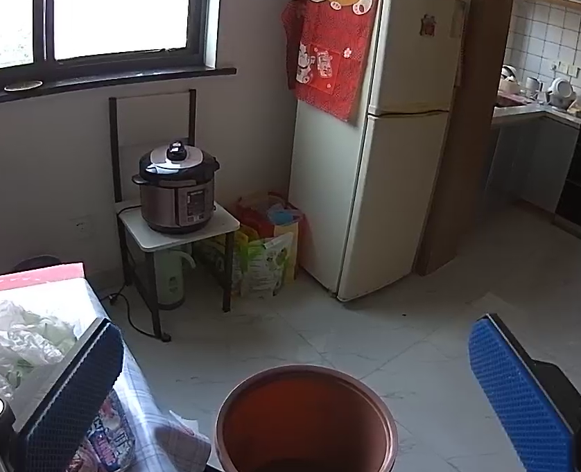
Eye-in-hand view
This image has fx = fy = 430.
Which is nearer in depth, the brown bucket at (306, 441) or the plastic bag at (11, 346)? plastic bag
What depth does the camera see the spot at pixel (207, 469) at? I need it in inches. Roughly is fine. 27
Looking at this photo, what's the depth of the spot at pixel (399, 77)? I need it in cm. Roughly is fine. 143
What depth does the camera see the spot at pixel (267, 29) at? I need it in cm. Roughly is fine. 169
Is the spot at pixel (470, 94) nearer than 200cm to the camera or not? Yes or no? Yes
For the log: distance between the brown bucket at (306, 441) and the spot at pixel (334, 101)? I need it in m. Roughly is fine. 1.25
